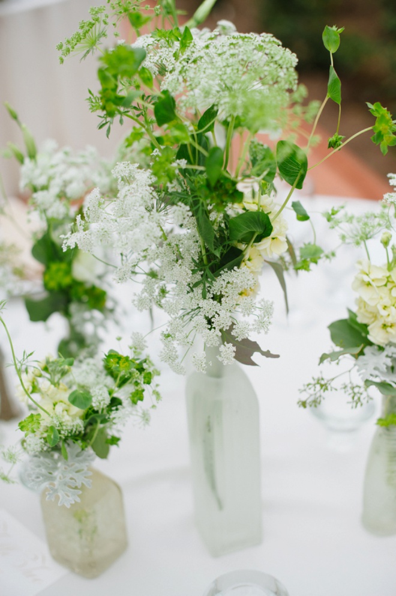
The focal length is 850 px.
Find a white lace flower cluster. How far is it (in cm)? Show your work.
Pixel: (176, 264)
Opposite edges: (90, 195), (264, 332)
Apparent span = √((264 − 90)² + (332 − 195)²) = 221 px
Real span ≈ 19.5 cm
Distance = focal length × real span ÷ apparent span = 850 × 19.5 ÷ 221 = 75.0 cm
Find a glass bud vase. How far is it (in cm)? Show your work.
Pixel: (225, 456)
Opposite edges: (215, 348), (231, 551)
Apparent span = √((231 − 215)² + (551 − 348)²) = 204 px
Real span ≈ 20.8 cm
Distance = focal length × real span ÷ apparent span = 850 × 20.8 ÷ 204 = 86.7 cm
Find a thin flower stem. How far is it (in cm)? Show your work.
Pixel: (341, 146)
Opposite edges: (308, 170), (371, 126)
Apparent span = √((371 − 308)² + (170 − 126)²) = 77 px
Real span ≈ 6.6 cm
Distance = focal length × real span ÷ apparent span = 850 × 6.6 ÷ 77 = 72.9 cm
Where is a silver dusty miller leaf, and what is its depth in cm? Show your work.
Pixel: (60, 473)
Opposite edges: (23, 481), (88, 468)
Apparent span = √((88 − 23)² + (481 − 468)²) = 66 px
Real span ≈ 6.3 cm
Distance = focal length × real span ÷ apparent span = 850 × 6.3 ÷ 66 = 81.1 cm
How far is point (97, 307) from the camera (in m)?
1.098
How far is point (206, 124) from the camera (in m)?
0.727
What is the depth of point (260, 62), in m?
0.711
